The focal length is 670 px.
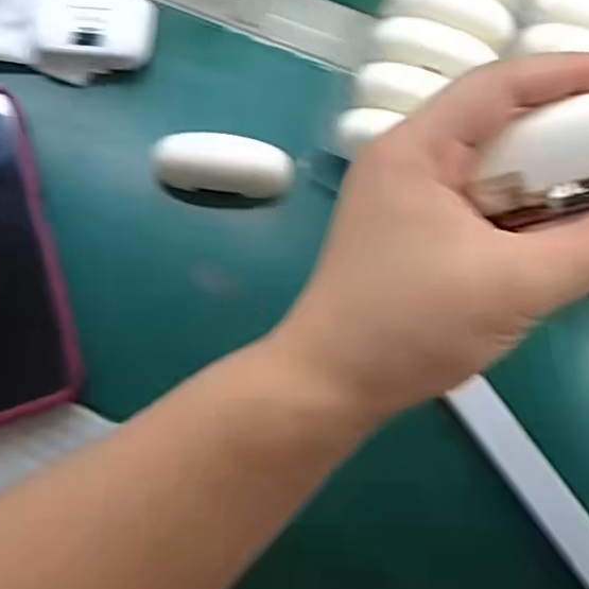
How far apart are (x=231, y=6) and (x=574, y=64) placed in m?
0.23

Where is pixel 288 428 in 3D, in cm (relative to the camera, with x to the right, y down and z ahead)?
(-0.3, 3.8, 21.0)

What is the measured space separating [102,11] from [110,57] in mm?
26

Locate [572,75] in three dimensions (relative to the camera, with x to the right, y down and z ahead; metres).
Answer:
(0.084, -0.067, 0.205)

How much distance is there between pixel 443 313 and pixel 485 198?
48 mm

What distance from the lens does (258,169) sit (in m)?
0.33

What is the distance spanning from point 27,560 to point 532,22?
35.4cm

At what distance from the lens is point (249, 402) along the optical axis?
0.686 feet

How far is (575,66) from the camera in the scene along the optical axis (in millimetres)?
204

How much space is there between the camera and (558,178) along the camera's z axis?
20.9cm

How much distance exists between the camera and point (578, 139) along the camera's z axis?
8.09 inches

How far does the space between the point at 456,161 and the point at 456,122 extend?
0.01m

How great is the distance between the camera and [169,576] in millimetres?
232

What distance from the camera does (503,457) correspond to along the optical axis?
1.074ft

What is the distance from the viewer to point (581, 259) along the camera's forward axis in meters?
0.20

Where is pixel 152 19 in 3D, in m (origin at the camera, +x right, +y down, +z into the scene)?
(-0.078, -0.151, 0.344)

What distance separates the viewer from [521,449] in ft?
1.07

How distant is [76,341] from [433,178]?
0.18 metres
